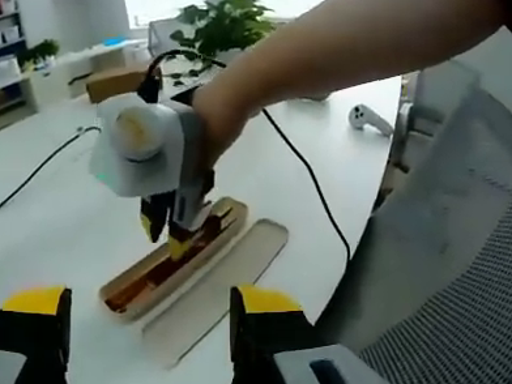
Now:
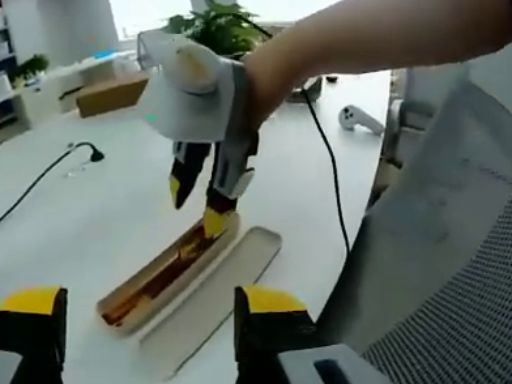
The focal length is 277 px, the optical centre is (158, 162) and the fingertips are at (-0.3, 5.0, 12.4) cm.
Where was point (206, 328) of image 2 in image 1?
[209, 319]
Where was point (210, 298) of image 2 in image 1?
[215, 288]
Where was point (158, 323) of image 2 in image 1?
[162, 311]
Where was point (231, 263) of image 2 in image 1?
[238, 253]
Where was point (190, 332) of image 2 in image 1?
[193, 321]
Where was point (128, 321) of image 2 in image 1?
[132, 308]
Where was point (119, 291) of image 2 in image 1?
[120, 279]
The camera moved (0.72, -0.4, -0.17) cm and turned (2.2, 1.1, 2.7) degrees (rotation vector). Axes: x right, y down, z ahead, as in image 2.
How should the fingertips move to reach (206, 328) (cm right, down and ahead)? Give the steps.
In image 1: (209, 319)
Lens distortion: too large to triangulate
Estimated depth ~ 26.8 cm
Right of the camera ~ 5.4 cm
Down from the camera ~ 18.7 cm
Offset = (right, down, depth) - fingertips = (5.4, 18.7, 26.8) - (-0.3, 5.0, 12.4) = (5.7, 13.7, 14.4) cm
Between the fingers? no
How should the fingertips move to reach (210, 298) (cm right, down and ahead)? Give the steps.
In image 1: (215, 288)
Lens distortion: too large to triangulate
Estimated depth ~ 30.3 cm
Right of the camera ~ 6.3 cm
Down from the camera ~ 16.5 cm
Offset = (right, down, depth) - fingertips = (6.3, 16.5, 30.3) - (-0.3, 5.0, 12.4) = (6.6, 11.5, 17.9) cm
Between the fingers? no
